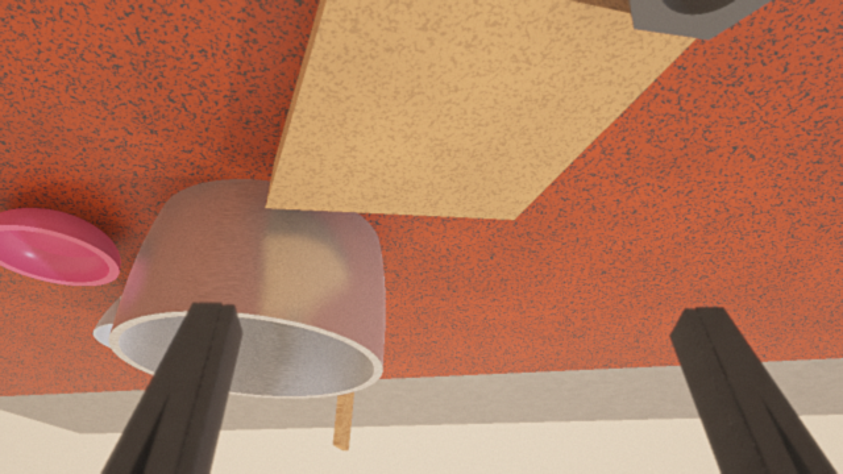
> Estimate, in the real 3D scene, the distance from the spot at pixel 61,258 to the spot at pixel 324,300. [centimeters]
18.1 cm
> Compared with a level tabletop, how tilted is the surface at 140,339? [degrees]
89 degrees
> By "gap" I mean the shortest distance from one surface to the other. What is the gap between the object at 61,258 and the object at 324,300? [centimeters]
1.9 cm
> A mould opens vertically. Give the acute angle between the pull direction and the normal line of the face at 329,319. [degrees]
90 degrees
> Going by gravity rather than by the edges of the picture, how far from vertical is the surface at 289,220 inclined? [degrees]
7 degrees
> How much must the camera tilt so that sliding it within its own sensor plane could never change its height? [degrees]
60 degrees
